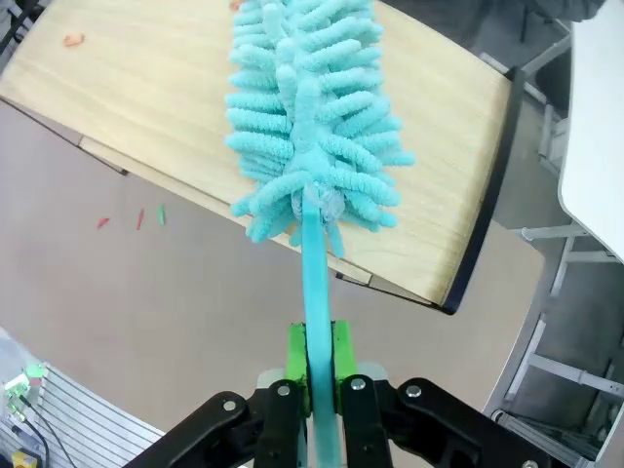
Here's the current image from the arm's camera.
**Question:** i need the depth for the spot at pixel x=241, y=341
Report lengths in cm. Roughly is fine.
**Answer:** roughly 54 cm

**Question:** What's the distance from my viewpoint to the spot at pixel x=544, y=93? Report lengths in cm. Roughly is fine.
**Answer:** roughly 128 cm

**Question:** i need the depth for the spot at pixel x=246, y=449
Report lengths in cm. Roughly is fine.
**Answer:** roughly 10 cm

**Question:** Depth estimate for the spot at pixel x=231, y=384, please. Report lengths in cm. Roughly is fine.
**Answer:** roughly 53 cm

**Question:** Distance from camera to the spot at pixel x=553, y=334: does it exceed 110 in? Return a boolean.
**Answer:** false

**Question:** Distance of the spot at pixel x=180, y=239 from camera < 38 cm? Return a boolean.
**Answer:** false

